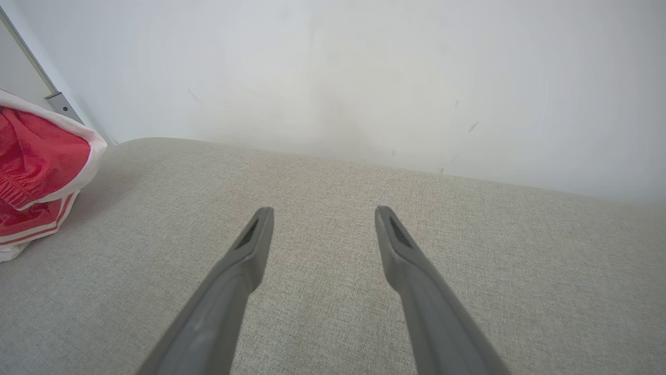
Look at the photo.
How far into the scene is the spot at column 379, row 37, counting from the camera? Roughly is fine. 35 cm.
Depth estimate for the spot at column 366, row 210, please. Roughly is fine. 25 cm.
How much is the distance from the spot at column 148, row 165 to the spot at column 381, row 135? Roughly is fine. 36 cm.
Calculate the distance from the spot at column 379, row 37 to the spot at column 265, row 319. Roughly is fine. 36 cm.
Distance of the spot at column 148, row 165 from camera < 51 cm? Yes.
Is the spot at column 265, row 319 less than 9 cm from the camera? No.
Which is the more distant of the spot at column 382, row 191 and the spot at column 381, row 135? The spot at column 381, row 135.
